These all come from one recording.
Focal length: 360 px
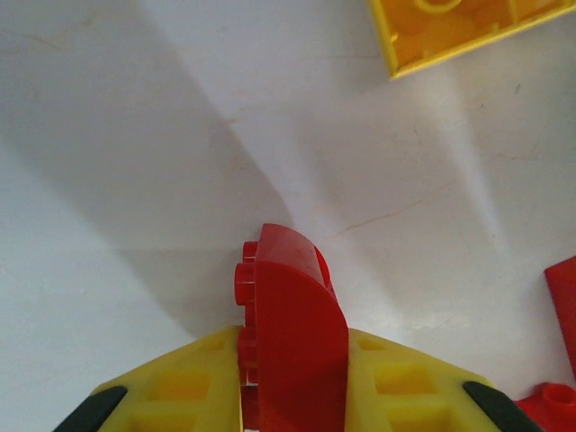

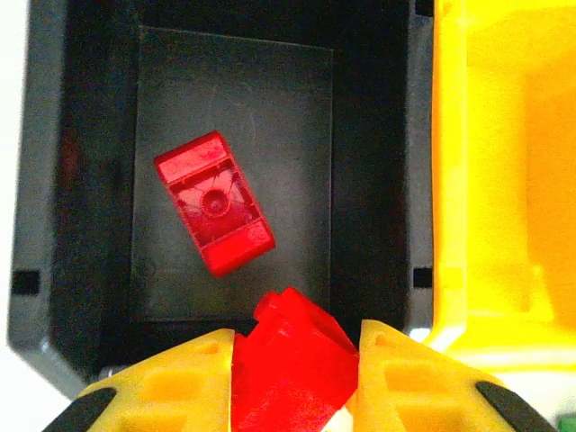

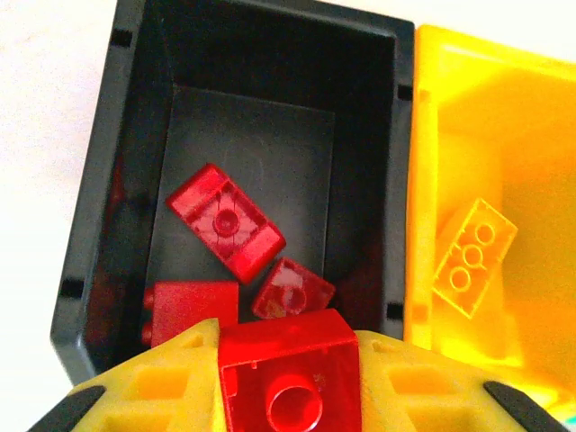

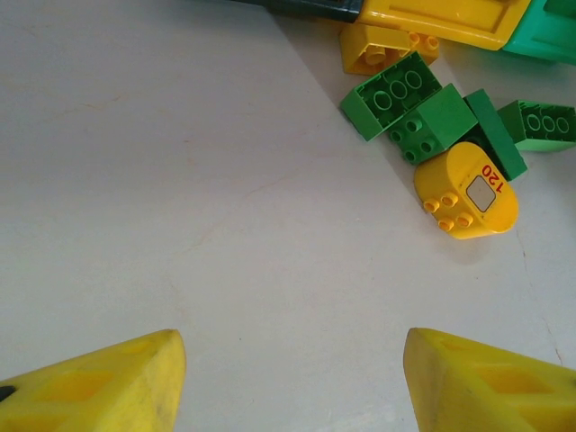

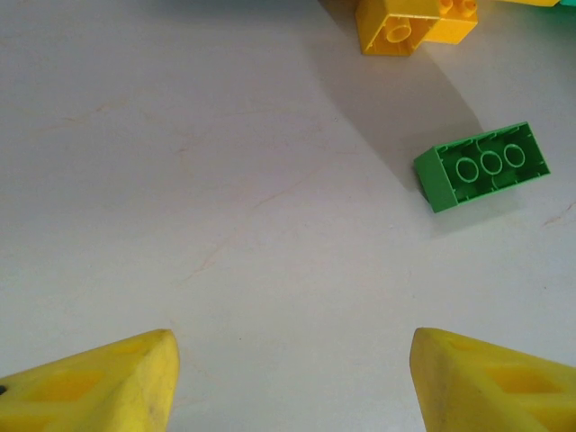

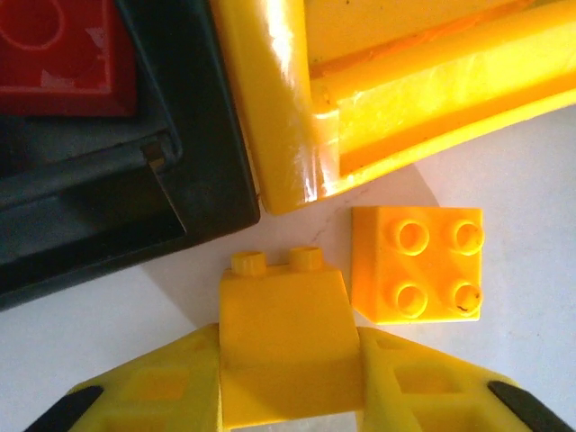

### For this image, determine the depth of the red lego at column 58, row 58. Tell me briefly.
Looks like 7.2 centimetres.

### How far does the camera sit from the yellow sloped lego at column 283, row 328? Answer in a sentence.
The camera is 8.0 centimetres from the yellow sloped lego at column 283, row 328.

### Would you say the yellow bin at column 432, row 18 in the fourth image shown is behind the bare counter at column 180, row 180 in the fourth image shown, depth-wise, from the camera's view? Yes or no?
Yes

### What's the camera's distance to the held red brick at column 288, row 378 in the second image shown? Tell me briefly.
That's 8.2 centimetres.

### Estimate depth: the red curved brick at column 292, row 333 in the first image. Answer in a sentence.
The camera is 7.2 centimetres from the red curved brick at column 292, row 333 in the first image.

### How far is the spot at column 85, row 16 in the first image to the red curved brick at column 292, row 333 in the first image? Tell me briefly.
9.2 centimetres

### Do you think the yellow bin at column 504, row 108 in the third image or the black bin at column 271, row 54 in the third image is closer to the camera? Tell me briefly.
The black bin is closest.

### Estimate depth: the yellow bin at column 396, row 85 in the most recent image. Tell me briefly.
It's 6.4 centimetres away.

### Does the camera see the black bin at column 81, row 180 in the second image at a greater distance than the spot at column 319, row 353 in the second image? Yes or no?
Yes

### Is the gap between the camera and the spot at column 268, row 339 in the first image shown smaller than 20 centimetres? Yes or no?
Yes

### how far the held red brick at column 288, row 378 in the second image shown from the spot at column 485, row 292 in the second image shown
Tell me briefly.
About 16.3 centimetres apart.

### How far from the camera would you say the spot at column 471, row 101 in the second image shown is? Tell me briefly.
Close to 20.2 centimetres.

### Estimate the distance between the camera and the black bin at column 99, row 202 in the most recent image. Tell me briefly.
Somewhere near 6.0 centimetres.

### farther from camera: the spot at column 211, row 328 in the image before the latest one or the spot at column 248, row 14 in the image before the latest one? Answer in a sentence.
That would be the spot at column 248, row 14 in the image before the latest one.

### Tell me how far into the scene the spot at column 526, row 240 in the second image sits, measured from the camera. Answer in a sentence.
The spot at column 526, row 240 in the second image sits about 20.6 centimetres away.

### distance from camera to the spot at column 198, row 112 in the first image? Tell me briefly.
I'd say 9.5 centimetres.

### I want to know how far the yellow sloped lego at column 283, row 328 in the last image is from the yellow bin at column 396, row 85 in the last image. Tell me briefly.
roughly 5.6 centimetres

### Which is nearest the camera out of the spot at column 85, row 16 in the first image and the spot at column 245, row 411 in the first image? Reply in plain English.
Should be the spot at column 245, row 411 in the first image.

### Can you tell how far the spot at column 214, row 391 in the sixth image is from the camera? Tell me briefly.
6.2 centimetres or so.

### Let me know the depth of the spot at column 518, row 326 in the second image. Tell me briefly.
18.2 centimetres from the camera.

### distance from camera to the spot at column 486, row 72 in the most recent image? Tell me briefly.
It's roughly 7.1 centimetres from the lens.

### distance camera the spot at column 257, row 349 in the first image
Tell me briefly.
Roughly 7.2 centimetres from the viewpoint.

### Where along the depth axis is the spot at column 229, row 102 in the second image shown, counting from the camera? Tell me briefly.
Close to 17.7 centimetres.

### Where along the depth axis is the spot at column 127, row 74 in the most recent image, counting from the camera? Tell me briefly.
Somewhere near 8.1 centimetres.

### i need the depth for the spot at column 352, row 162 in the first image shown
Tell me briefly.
10.1 centimetres.

